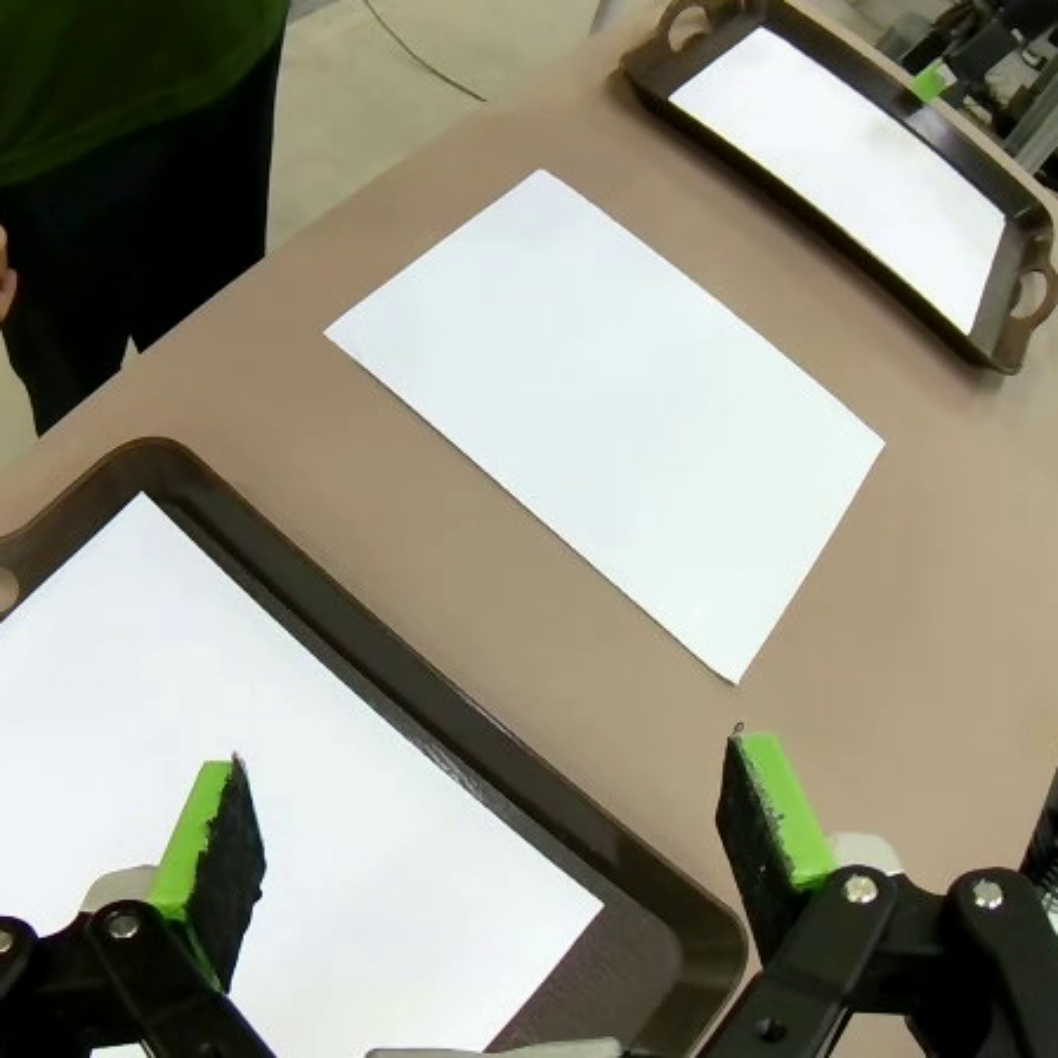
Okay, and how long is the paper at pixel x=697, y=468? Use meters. Somewhere around 0.296 meters.
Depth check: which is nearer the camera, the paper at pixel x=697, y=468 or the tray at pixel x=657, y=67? That's the paper.
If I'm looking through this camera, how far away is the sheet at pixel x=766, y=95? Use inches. I'd say 25.4 inches.
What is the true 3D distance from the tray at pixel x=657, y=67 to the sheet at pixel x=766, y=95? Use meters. 0.108 meters
